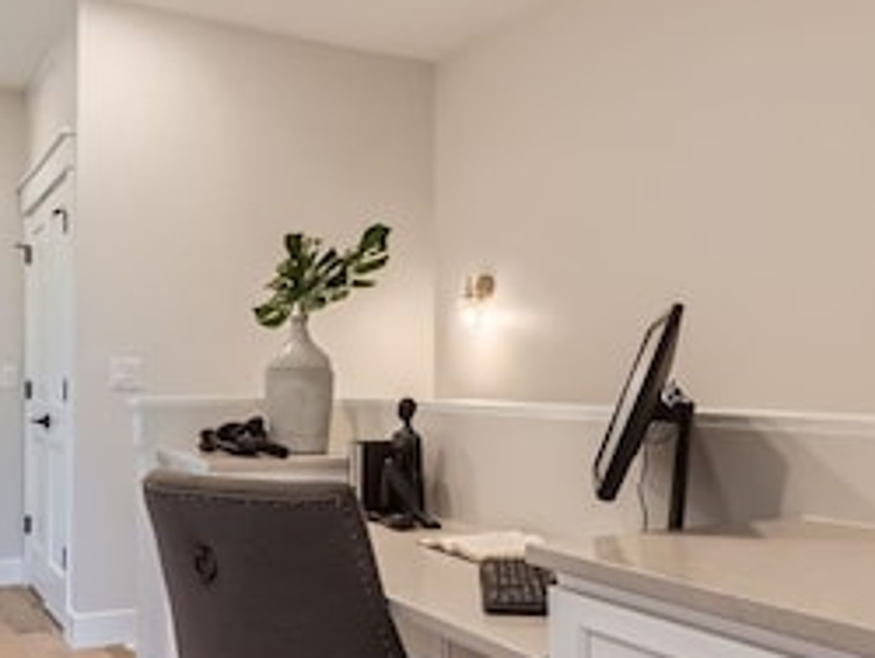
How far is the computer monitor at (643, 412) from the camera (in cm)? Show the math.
Opposite edges: (684, 304), (667, 526)
Actual span ≈ 38.1 cm
Apparent span = √((684 - 667)² + (526 - 304)²) = 223 px
Focal length ≈ 910 px
Depth = focal length × actual span / apparent span = 910 × 38.1 / 223 = 155.5 cm
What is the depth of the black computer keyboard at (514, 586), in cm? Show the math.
Opposite edges: (478, 583), (550, 583)
Actual span ≈ 12.2 cm
Apparent span = 550 - 478 = 72 px
Depth = focal length × actual span / apparent span = 910 × 12.2 / 72 = 154.2 cm
